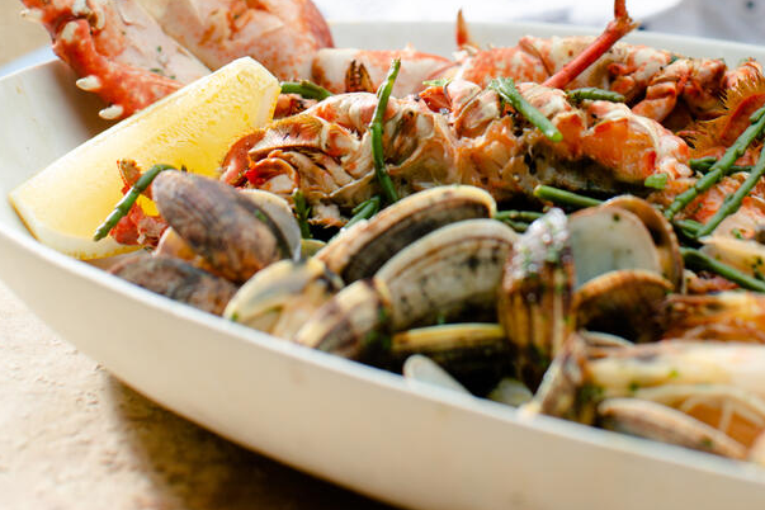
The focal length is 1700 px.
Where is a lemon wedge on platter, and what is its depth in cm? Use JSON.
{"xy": [145, 143], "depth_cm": 44.4}
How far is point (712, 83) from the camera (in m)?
0.466
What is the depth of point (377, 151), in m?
0.411
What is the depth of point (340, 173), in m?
0.419
